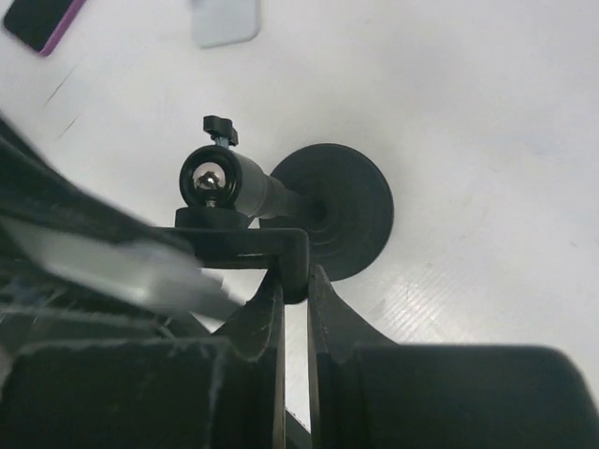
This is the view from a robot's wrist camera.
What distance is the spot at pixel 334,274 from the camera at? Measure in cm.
30.7 cm
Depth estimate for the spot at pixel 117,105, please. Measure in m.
0.370 m
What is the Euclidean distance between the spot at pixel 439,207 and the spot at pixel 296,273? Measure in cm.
21.5 cm
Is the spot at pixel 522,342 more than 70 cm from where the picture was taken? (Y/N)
N
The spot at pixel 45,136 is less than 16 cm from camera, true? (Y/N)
N
